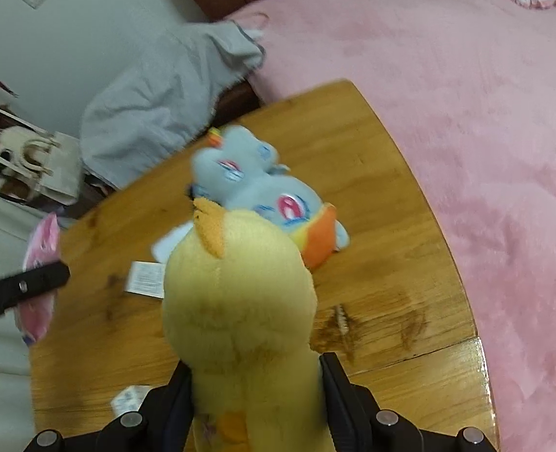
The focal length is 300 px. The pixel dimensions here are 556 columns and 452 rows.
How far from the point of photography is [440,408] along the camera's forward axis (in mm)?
165

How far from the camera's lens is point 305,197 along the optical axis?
0.225 m

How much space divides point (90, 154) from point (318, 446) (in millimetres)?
830

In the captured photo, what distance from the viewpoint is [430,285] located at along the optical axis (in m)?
0.208

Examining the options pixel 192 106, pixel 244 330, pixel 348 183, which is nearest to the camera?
pixel 244 330

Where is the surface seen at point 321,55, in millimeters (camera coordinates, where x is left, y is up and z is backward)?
(-94, 367, -561)

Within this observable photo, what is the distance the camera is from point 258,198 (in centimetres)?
21.5

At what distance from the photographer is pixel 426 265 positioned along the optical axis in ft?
0.710

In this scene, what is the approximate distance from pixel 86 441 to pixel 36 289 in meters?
0.157

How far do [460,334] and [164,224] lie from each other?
32.9cm

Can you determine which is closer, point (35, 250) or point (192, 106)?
point (35, 250)

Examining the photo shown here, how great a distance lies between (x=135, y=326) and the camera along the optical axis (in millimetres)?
299

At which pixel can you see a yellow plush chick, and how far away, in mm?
(241, 329), 80 mm

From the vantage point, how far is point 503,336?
258mm

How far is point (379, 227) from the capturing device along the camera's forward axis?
245 mm

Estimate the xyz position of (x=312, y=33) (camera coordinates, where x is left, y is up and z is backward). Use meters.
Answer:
(-0.086, 0.467, -0.612)

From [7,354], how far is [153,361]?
20.76 inches

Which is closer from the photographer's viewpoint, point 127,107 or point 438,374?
point 438,374
